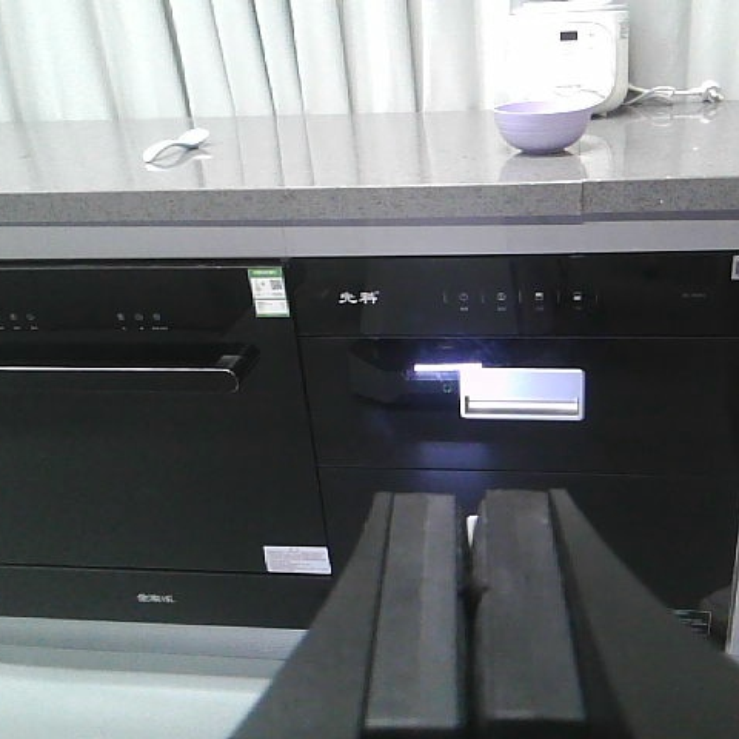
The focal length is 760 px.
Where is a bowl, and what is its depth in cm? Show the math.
Position in the image: (536, 127)
Opposite edges: (498, 127), (585, 127)
Size in the image = 585 - 498 = 87 px
Real size ~ 11.5 cm
Depth = focal length * real size / size in the image = 760 * 11.5 / 87 = 100.5 cm
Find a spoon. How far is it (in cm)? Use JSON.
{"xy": [183, 139], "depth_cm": 118.4}
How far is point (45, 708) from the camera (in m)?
1.241
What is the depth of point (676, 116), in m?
1.256
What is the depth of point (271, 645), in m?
1.256
